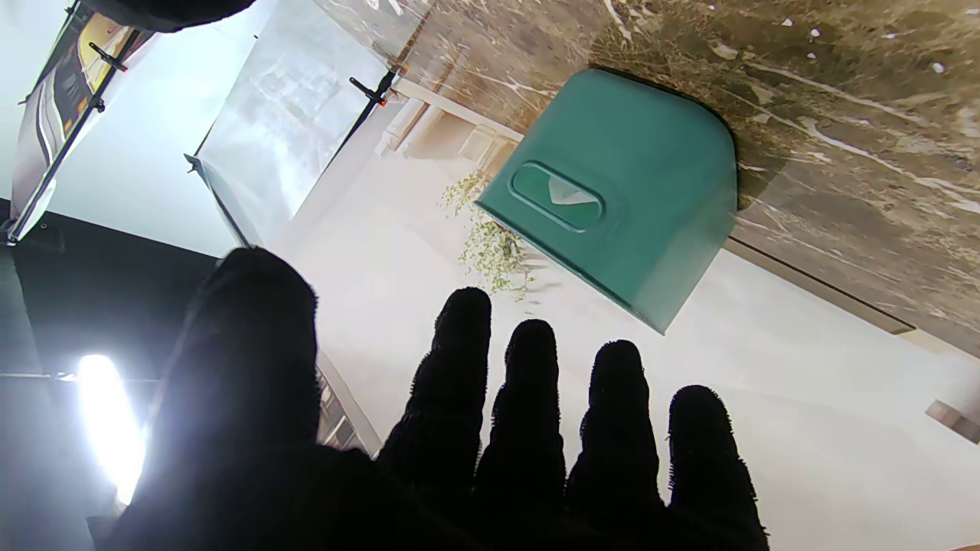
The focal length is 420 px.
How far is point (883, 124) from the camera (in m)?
0.204
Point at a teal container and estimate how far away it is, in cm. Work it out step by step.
Pixel: (614, 188)
Endpoints: (569, 269), (686, 100)
Apparent size = sqrt((686 - 569)^2 + (269 - 100)^2) = 206 px
Physical size ≈ 14.3 cm
Depth = focal length * physical size / apparent size = 420 * 14.3 / 206 = 29.2 cm
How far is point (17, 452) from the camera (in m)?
2.123
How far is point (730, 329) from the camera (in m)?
0.563
